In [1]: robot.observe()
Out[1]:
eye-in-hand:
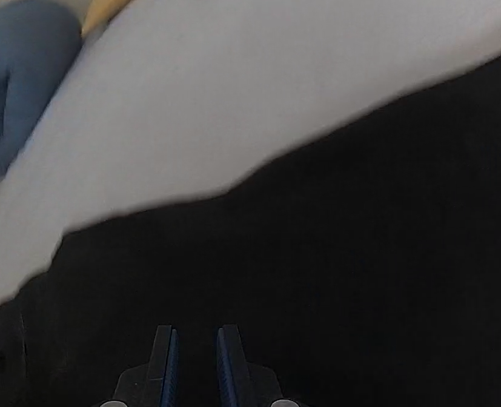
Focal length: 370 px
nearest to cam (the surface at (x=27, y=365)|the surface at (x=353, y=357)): The surface at (x=353, y=357).
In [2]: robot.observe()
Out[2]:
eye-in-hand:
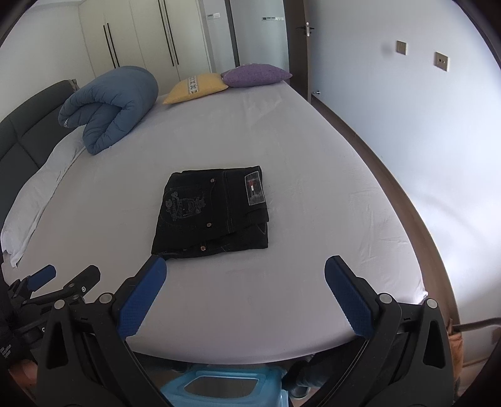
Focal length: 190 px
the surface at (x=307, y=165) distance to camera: 484 mm.
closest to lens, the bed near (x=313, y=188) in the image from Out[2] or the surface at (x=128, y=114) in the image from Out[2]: The bed near (x=313, y=188) in the image from Out[2].
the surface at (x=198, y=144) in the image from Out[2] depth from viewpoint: 629 mm.
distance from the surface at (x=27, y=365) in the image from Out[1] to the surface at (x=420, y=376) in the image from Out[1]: 237 mm.
